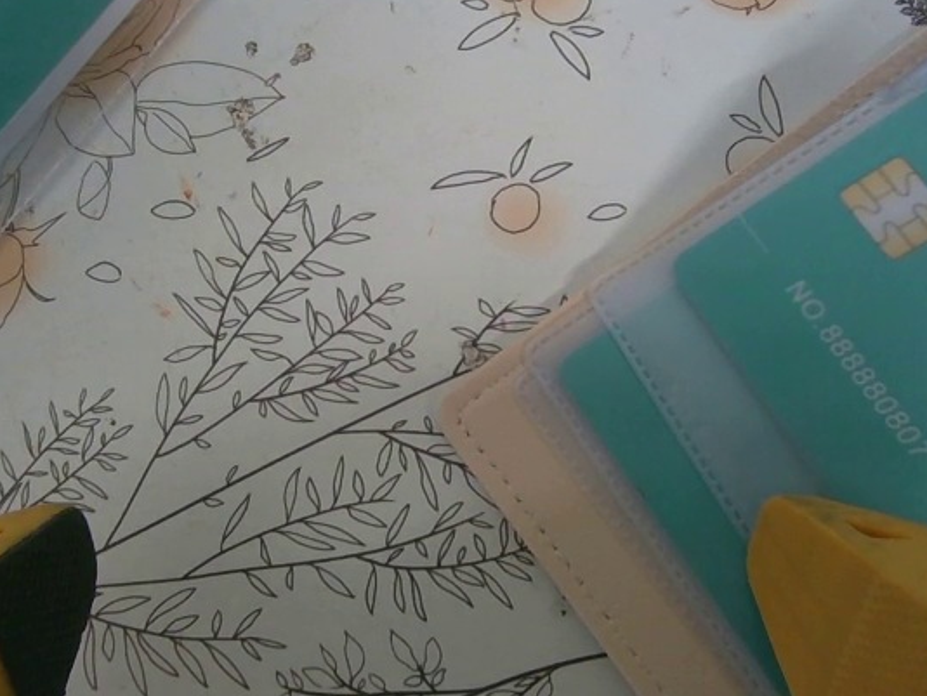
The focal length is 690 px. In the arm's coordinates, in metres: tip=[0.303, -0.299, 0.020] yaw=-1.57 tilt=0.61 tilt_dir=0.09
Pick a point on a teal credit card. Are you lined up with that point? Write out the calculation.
Teal credit card: at (830, 301)
Where the gripper would land if lowered vertically: (425, 519)
Gap right in the image ≈ 0.057 m
Gap up in the image ≈ 0.031 m
Image right, in the arm's axes = (cos(yaw), sin(yaw)) = (cos(-1.57), sin(-1.57)) = (0.001, -1.000)
Image up, in the arm's axes = (-sin(yaw), cos(yaw)) = (1.000, 0.001)
Move = gap right * image right + gap up * image up = 0.057 * (0.001, -1.000) + 0.031 * (1.000, 0.001) = (0.031, -0.057) m
New position = tip + move = (0.303, -0.299) + (0.031, -0.057) = (0.334, -0.356) m
Length of the move = sqrt(0.031^2 + (-0.057)^2) = 0.065 m
Lined up (within 0.02 m)? 0.065 >= 0.02, so no
